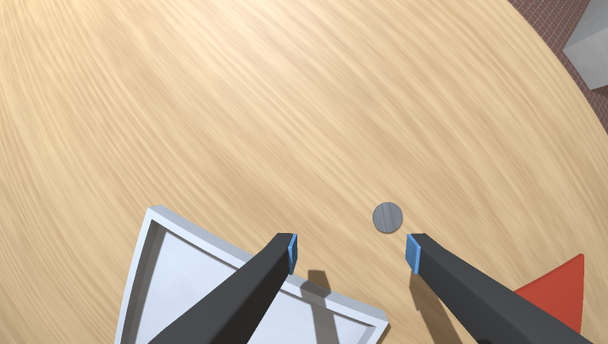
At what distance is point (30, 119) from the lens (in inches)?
7.92

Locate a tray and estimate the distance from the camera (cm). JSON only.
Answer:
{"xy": [196, 272], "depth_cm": 18.6}

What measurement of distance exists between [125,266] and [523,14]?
5.441 ft

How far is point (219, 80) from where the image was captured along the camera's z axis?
0.611 ft

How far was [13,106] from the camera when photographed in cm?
20.4

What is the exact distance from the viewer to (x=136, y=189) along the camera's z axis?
191mm

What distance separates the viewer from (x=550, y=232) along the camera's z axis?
17.0 cm

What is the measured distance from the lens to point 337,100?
181 mm

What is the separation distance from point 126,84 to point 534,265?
0.336m

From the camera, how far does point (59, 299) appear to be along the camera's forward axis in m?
0.201

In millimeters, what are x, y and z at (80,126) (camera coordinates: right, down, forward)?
(-183, -35, 195)

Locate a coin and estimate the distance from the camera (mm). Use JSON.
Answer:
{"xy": [387, 217], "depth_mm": 177}

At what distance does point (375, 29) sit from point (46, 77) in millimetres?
290

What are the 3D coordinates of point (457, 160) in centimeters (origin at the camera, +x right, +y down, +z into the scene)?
(9.9, -0.7, 17.6)

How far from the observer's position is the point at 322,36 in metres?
0.181

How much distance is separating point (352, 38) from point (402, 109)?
2.23 inches
